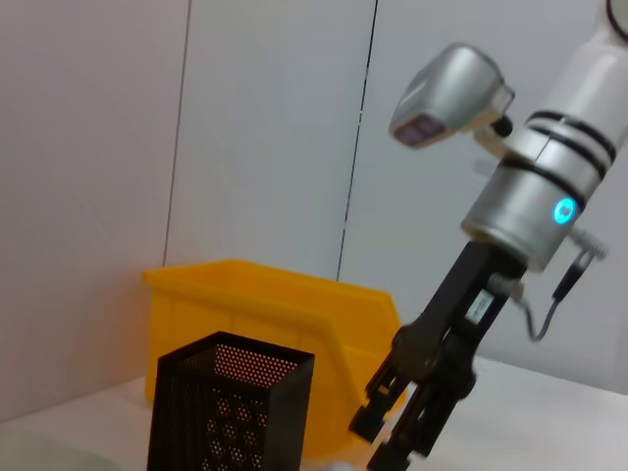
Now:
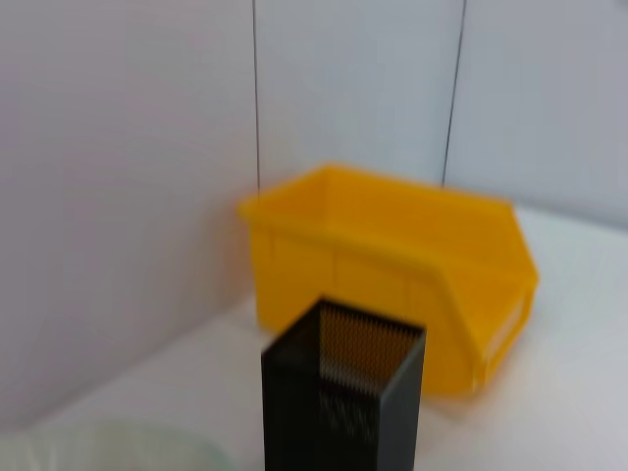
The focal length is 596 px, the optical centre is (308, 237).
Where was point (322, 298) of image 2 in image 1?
[220, 331]
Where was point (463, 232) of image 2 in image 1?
[350, 316]
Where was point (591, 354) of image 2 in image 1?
[461, 439]
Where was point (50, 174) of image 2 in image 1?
out of view
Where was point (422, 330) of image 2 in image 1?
[311, 355]
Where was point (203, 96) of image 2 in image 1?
[126, 168]
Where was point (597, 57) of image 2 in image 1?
[461, 206]
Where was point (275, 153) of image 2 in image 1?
[183, 239]
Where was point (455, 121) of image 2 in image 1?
[346, 255]
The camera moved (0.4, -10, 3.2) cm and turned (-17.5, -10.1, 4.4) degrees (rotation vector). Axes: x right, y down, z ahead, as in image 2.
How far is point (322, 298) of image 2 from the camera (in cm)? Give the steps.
Match in image 1: (220, 331)
Lens distortion: small
Corrected for the turn = (220, 331) rotated by (17.5, 10.1, -4.4) degrees = (327, 150)
Disparity in y = 150 - 298 = -148 px
Pixels from centre = 150 - 237 = -87 px
Depth = (focal length * move down - pixels from centre * move ahead) / disparity = (596 * (-10) - (-87) * 3.2) / (-148) = (-5960 - (-278.4)) / (-148) = -5681.6 / (-148) = 38.4 cm
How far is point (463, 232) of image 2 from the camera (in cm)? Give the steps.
Match in image 1: (350, 316)
Lens distortion: small
Corrected for the turn = (350, 316) rotated by (17.5, 10.1, -4.4) degrees = (459, 124)
Disparity in y = 124 - 232 = -108 px
Pixels from centre = 124 - 237 = -113 px
Depth = (focal length * move down - pixels from centre * move ahead) / disparity = (596 * (-10) - (-113) * 3.2) / (-108) = (-5960 - (-361.6)) / (-108) = -5598.4 / (-108) = 51.8 cm
